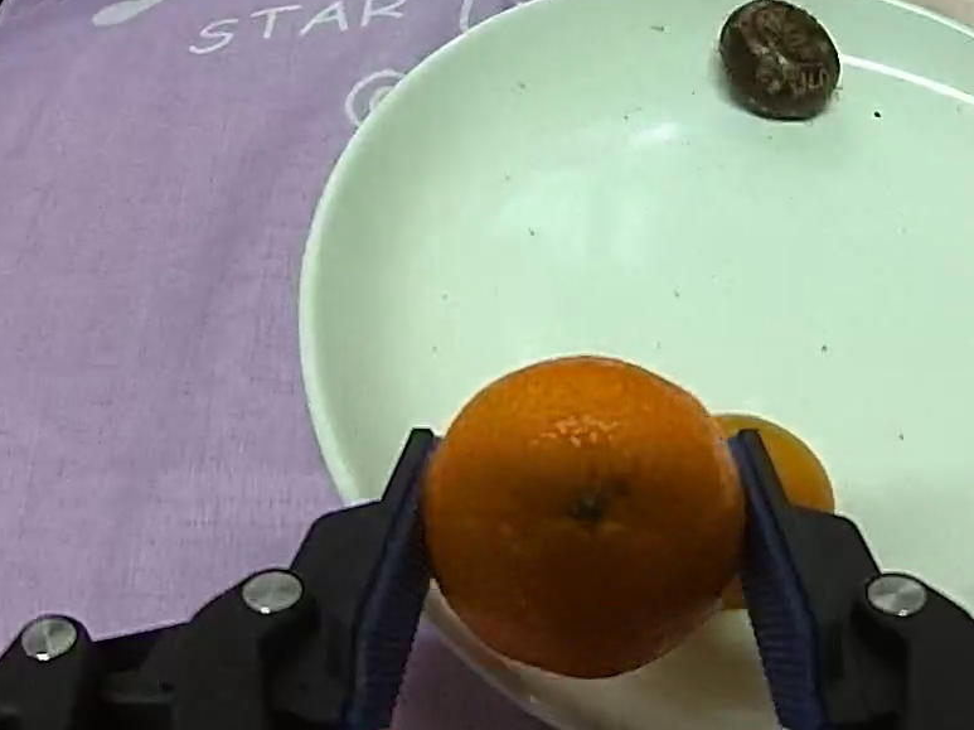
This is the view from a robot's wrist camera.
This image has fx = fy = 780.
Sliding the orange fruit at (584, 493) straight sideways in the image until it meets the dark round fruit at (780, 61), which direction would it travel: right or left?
Right

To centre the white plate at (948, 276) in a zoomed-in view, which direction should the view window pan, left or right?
Right

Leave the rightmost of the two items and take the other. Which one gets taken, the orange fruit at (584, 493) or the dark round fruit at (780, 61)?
The orange fruit

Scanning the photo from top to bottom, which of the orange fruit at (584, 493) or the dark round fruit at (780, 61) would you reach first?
The dark round fruit

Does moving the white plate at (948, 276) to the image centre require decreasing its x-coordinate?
Yes

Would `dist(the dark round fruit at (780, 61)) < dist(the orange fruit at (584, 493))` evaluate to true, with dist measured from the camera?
No

